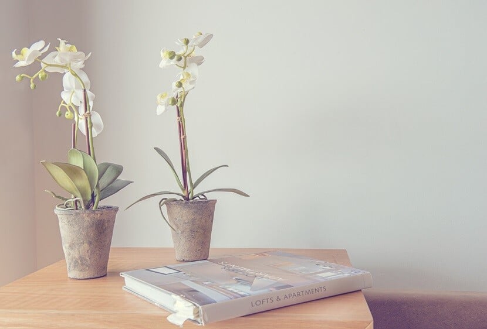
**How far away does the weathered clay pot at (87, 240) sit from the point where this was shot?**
about 1144 millimetres

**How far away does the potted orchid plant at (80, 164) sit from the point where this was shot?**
about 1171 millimetres

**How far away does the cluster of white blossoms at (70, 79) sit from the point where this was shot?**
about 1208 millimetres

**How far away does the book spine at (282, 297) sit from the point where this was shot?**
about 992 millimetres

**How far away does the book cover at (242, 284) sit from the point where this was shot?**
about 1025 millimetres

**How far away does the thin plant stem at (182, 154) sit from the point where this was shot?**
about 1294 millimetres

